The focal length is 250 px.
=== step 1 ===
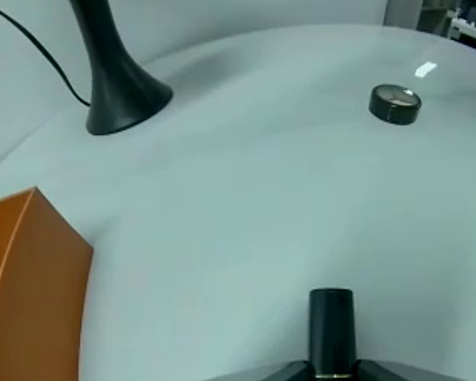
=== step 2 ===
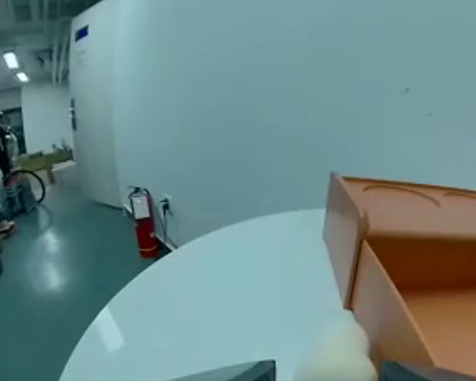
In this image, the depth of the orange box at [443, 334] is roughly 11.4 centimetres.
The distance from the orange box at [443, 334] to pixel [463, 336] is 1.7 centimetres.
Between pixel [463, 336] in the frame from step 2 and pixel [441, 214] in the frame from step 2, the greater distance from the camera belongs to pixel [441, 214] in the frame from step 2.
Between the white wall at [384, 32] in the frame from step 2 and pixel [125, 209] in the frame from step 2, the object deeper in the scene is pixel [125, 209] in the frame from step 2.
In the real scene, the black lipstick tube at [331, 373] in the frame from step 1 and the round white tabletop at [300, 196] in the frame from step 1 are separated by 10.8 centimetres, point to point.
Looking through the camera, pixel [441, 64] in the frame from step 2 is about 33.9 centimetres away.
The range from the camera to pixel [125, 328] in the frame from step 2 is 18.8 centimetres.
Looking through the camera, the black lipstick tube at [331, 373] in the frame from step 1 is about 8.1 centimetres away.
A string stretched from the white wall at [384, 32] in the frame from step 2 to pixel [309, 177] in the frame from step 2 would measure 37.2 centimetres.
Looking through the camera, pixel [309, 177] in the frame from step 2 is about 62.8 centimetres away.
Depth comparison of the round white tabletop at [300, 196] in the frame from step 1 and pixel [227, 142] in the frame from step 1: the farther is pixel [227, 142] in the frame from step 1.
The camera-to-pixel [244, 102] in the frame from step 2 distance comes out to 80.5 centimetres.
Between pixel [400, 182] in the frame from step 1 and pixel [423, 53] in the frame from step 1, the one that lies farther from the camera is pixel [423, 53] in the frame from step 1.
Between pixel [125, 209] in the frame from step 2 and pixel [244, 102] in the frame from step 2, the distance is 196.2 centimetres.
